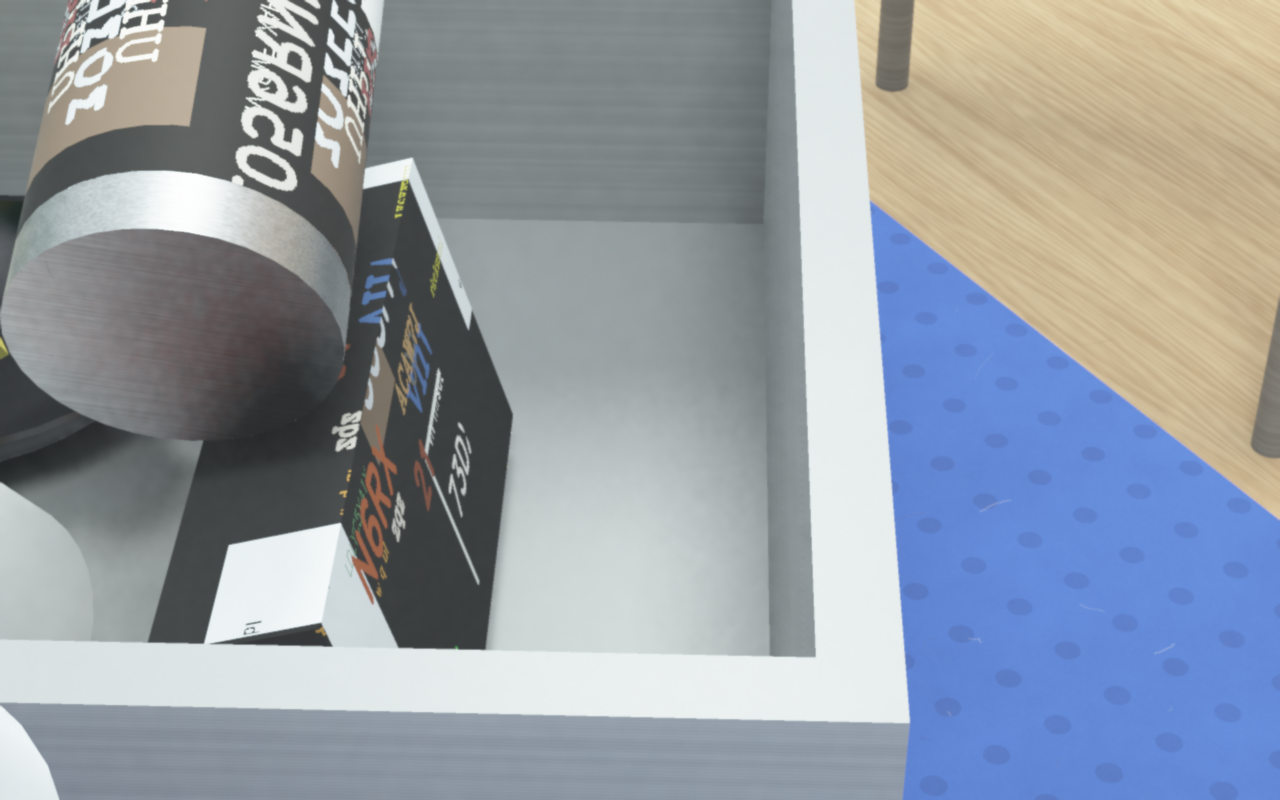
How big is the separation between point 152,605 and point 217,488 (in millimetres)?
107

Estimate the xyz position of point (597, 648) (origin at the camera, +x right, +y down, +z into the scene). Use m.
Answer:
(-0.011, 0.063, 0.624)

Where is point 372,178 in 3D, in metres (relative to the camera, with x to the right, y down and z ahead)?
(-0.069, -0.057, 0.630)

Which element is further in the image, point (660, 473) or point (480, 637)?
point (660, 473)

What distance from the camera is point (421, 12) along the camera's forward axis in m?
0.73

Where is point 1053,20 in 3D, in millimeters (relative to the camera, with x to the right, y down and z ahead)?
(365, -335, 2164)

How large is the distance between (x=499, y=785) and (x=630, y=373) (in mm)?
342

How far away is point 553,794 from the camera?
0.38 metres

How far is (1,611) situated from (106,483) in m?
0.18

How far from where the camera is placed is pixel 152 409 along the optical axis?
1.716 feet

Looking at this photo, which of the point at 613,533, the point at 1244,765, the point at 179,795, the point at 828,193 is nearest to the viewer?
the point at 179,795

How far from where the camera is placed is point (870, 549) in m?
0.40

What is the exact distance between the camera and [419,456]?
0.59 meters

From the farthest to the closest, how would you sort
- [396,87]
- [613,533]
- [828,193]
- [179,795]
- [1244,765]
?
1. [396,87]
2. [613,533]
3. [1244,765]
4. [828,193]
5. [179,795]

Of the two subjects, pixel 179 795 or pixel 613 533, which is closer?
pixel 179 795

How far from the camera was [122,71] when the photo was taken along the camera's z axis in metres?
0.50

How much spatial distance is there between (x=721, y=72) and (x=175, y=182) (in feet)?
0.95

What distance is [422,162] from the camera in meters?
0.77

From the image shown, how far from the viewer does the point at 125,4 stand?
1.698 ft

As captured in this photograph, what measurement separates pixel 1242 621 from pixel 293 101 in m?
0.29

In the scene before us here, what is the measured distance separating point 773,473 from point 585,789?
0.25m

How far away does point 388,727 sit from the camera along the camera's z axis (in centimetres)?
37.4

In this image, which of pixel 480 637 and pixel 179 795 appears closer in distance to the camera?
pixel 179 795
